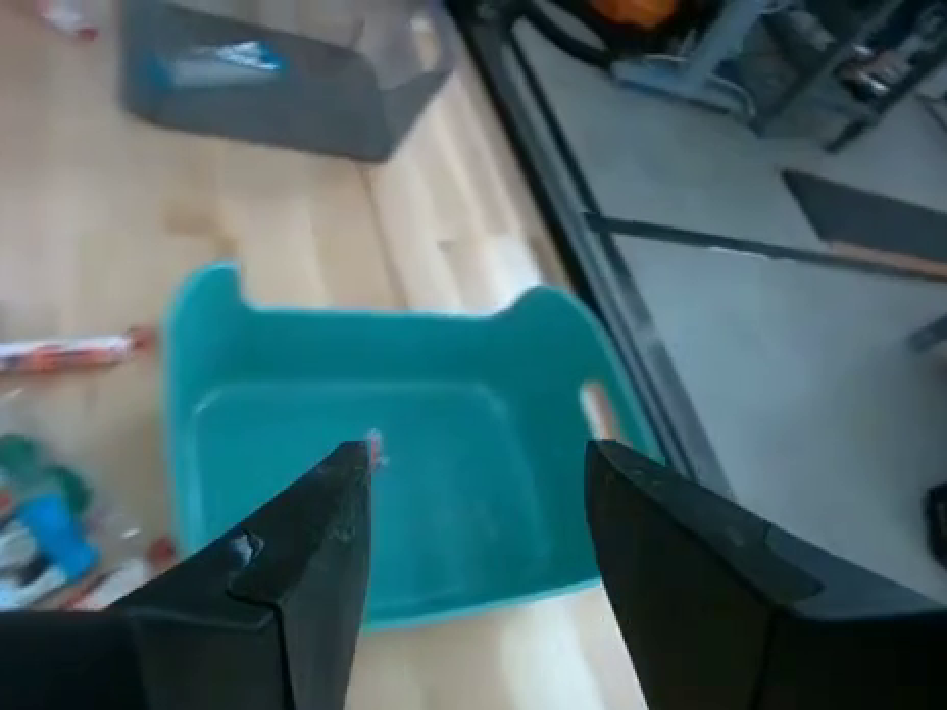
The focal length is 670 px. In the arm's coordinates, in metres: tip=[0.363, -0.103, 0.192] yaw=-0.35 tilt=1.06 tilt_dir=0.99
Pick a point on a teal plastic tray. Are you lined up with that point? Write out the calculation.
Teal plastic tray: at (288, 378)
Spot straight below the gripper: (265, 699)
Gap right in the picture ≈ -0.013 m (as if seen from straight overhead; perspective puts the point's pixel right of the landing spot)
Gap up in the picture ≈ 0.139 m
Picture right, in the arm's axes = (cos(yaw), sin(yaw)) = (cos(-0.35), sin(-0.35)) = (0.939, -0.343)
Picture up, in the arm's axes = (-sin(yaw), cos(yaw)) = (0.343, 0.939)
Move = gap right × picture right + gap up × picture up = -0.013 × (0.939, -0.343) + 0.139 × (0.343, 0.939) = (0.035, 0.135) m
Target = tip + move = (0.363, -0.103) + (0.035, 0.135) = (0.398, 0.032) m
Distance to move = √(0.035² + 0.135²) = 0.139 m
Lined up (within 0.02 m)? 0.139 ≥ 0.02, so no
